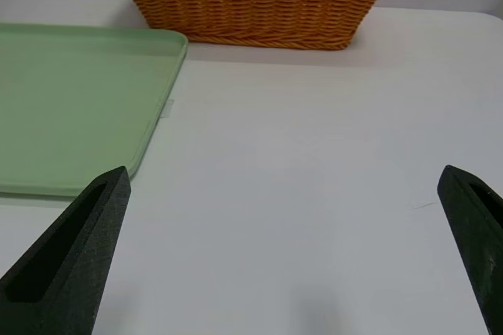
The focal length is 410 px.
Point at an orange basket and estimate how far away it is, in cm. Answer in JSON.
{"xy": [296, 9], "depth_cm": 39.9}
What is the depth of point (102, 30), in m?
0.442
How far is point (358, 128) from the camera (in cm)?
32.8
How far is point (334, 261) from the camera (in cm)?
22.7
